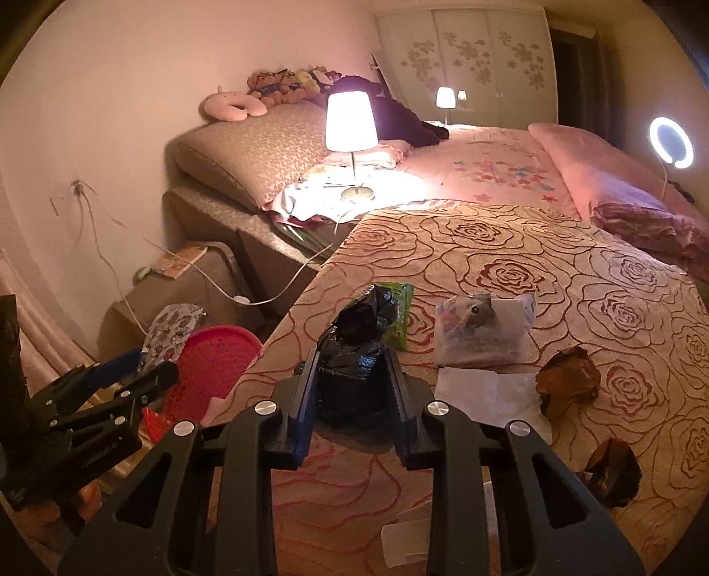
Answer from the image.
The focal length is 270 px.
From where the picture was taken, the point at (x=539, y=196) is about 69.9 cm away.
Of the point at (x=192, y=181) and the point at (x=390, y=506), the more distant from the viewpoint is the point at (x=192, y=181).
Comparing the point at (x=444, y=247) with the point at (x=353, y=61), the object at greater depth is the point at (x=353, y=61).
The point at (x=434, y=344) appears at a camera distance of 20.8 cm.
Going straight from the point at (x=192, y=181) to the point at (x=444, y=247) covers 110.5 cm.
